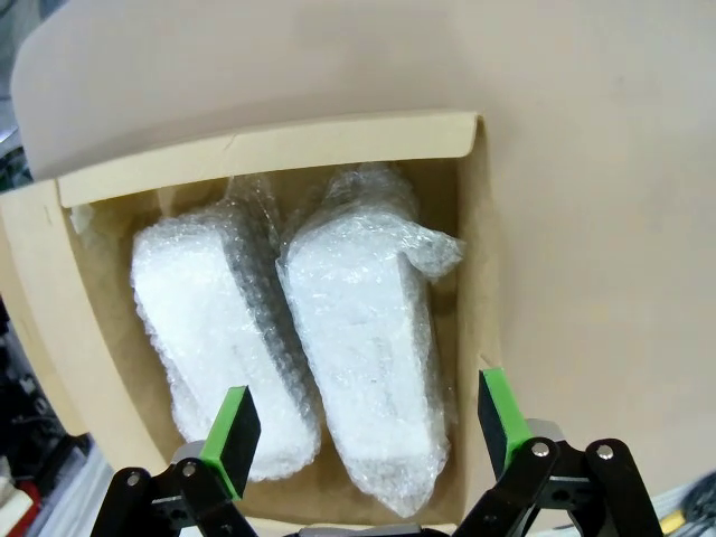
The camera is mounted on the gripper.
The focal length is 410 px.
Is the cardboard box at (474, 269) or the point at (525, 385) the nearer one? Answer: the cardboard box at (474, 269)
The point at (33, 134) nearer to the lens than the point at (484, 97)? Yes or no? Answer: no
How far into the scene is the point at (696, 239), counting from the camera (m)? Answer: 0.214 m
